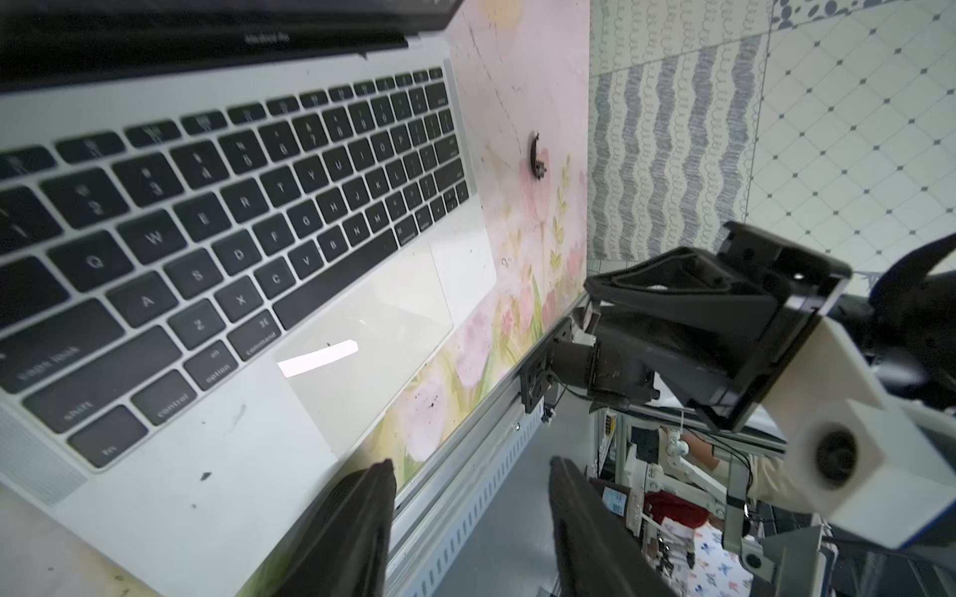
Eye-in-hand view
Prompt: What is the position of the laptop relative to the gripper's fingertip point, as x, y, z in cm with camera axes x forward, y right, z up?
Response: [6.7, -10.8, 6.3]

